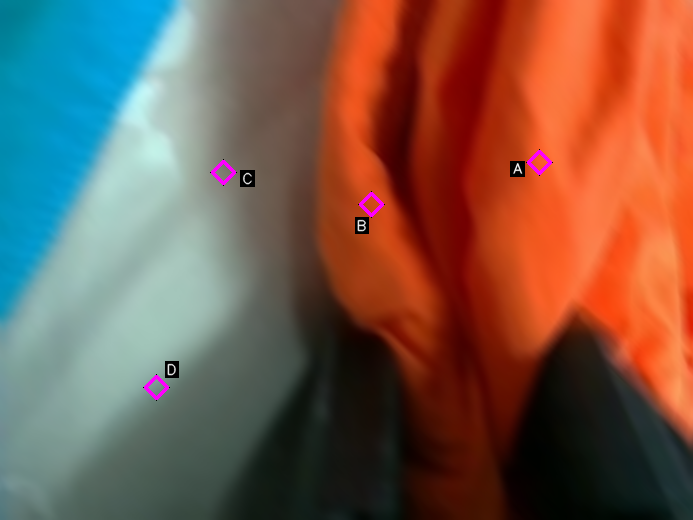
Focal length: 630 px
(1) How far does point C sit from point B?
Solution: approximately 2.1 cm
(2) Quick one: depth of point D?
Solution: approximately 8.2 cm
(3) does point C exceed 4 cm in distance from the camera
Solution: yes
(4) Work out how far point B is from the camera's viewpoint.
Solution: approximately 7.6 cm
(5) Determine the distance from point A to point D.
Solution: approximately 5.5 cm
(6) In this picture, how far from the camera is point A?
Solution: approximately 7.1 cm
